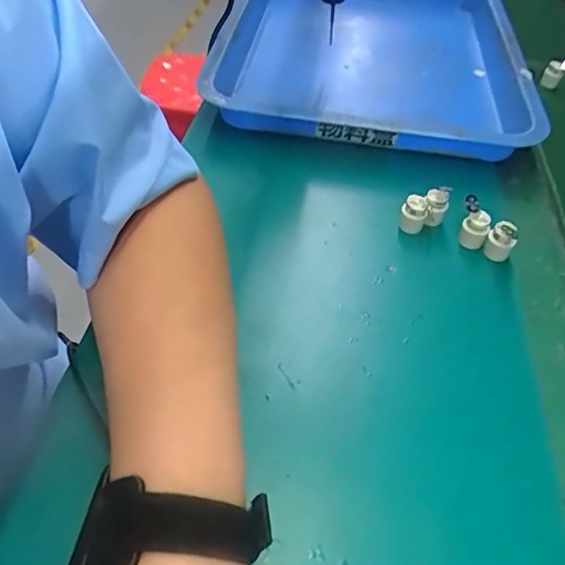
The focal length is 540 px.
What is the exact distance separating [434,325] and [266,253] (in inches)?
5.39

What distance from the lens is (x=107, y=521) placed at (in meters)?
0.221

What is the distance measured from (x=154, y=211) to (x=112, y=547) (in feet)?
0.550

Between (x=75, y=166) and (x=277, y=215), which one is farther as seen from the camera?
(x=277, y=215)

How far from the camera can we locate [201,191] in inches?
13.26

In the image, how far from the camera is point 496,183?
514 mm

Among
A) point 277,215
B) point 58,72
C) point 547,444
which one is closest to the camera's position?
point 58,72

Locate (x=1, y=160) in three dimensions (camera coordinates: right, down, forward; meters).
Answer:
(-0.119, -0.052, 0.231)

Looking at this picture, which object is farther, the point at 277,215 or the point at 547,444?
the point at 277,215

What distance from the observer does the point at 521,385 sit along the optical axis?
1.141ft

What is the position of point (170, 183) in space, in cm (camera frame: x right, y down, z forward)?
(-6.4, -5.7, 31.2)

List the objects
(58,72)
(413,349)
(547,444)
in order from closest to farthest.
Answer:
(58,72) → (547,444) → (413,349)

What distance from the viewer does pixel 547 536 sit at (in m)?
0.294

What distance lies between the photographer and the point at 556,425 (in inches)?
13.26

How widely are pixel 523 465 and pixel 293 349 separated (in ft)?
0.502

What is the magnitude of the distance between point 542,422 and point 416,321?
0.330ft

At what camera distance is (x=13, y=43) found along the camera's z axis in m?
0.231

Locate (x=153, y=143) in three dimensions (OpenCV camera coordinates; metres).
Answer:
(-0.073, -0.079, 0.308)

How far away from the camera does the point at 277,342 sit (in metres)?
0.363

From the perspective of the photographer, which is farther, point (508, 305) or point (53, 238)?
point (508, 305)

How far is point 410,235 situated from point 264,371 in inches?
7.16

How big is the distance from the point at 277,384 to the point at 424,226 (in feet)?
0.635

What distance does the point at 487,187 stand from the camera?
1.674ft
